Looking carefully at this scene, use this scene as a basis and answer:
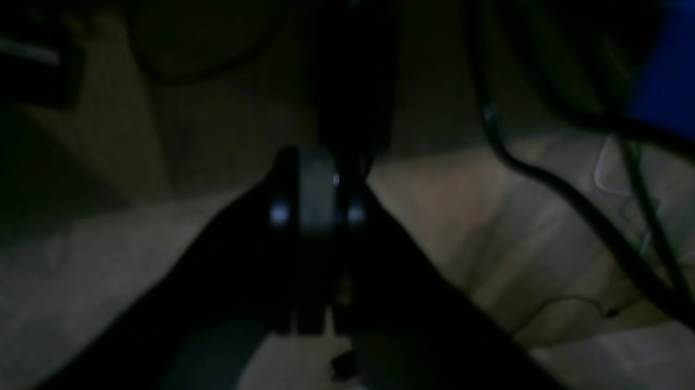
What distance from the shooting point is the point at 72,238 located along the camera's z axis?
0.727m

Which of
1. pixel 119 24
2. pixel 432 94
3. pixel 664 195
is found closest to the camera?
pixel 119 24

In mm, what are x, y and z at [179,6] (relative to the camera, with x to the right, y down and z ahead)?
(-233, -261, 595)

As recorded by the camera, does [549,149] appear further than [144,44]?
Yes

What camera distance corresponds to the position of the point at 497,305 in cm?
112.6

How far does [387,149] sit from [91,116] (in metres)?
0.473

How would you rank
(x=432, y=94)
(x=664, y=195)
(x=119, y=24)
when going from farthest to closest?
1. (x=664, y=195)
2. (x=432, y=94)
3. (x=119, y=24)

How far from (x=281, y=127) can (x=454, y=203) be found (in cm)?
40.3

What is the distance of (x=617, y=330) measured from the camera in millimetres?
1301

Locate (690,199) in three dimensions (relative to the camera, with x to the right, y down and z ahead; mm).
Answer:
(787, 10, 1094)

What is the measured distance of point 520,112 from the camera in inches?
33.74

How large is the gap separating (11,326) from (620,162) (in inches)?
49.75

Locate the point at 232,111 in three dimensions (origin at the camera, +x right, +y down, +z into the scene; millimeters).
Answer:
(-184, -132, 692)

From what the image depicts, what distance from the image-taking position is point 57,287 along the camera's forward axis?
0.766 meters

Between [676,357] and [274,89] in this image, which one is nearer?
[274,89]

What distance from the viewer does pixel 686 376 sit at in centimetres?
118.3

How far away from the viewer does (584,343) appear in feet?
4.206

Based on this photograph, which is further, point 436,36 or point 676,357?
point 676,357

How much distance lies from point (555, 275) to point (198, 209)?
2.839 feet

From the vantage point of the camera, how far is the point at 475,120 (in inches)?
33.04

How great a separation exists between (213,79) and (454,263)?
25.75 inches

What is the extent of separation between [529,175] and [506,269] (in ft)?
0.821

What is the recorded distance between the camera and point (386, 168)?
2.760 feet
